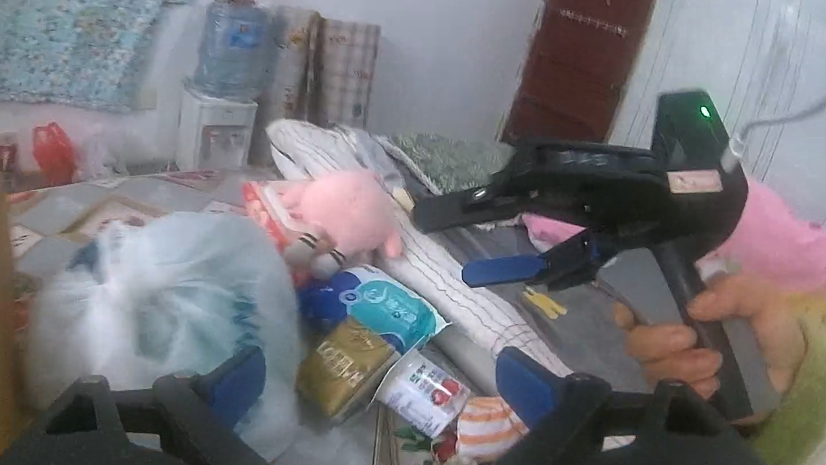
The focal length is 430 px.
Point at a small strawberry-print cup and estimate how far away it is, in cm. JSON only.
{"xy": [422, 389], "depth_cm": 32.8}
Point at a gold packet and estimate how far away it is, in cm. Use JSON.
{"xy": [348, 366], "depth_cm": 32.9}
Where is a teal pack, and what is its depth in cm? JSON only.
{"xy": [388, 309], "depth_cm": 37.8}
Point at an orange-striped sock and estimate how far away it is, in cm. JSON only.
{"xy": [491, 421], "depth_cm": 30.0}
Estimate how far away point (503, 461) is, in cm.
6.5
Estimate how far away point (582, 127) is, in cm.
232.2
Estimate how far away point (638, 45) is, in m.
1.930
